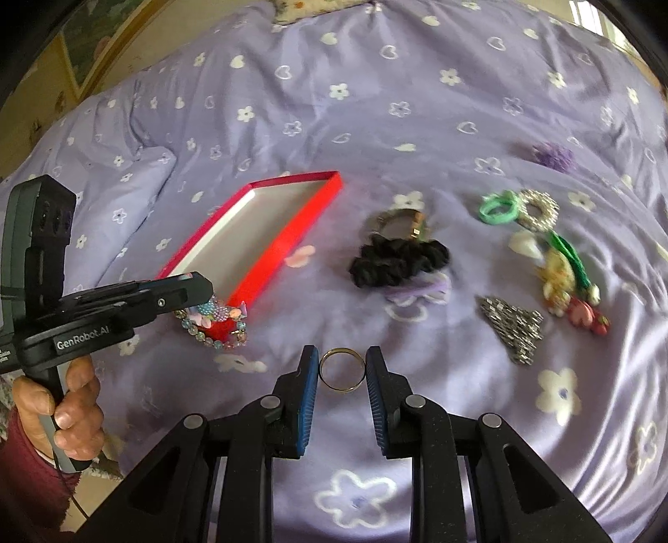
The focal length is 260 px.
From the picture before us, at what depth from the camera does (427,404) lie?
0.073 metres

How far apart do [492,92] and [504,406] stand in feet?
1.814

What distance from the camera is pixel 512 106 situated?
34.6cm

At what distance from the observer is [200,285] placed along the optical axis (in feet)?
0.514

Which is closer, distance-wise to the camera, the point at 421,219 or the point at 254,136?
the point at 421,219

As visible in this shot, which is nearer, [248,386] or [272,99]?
[248,386]

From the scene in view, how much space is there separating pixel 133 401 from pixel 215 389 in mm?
155

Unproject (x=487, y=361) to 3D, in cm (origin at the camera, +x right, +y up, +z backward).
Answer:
(10.5, -6.0, -14.5)

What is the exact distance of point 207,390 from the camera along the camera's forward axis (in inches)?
6.58

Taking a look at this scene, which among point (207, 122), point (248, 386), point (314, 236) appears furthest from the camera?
point (207, 122)

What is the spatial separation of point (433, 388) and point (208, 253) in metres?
0.380

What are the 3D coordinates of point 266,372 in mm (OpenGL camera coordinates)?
(-57, -83, -197)

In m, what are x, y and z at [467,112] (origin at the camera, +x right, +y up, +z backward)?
(0.265, 0.325, -0.393)

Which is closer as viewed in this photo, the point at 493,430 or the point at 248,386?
the point at 493,430

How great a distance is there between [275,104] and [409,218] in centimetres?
47.2

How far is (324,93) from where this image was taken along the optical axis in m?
0.480

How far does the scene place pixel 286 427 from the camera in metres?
0.070

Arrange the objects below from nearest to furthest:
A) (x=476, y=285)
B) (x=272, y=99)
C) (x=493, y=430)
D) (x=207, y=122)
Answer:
(x=493, y=430)
(x=476, y=285)
(x=272, y=99)
(x=207, y=122)

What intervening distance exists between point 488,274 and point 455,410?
12.6 cm

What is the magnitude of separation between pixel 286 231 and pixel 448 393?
0.773 feet

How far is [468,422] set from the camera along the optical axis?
65mm

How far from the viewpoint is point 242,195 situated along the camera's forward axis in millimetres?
469

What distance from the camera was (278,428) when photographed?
0.226ft
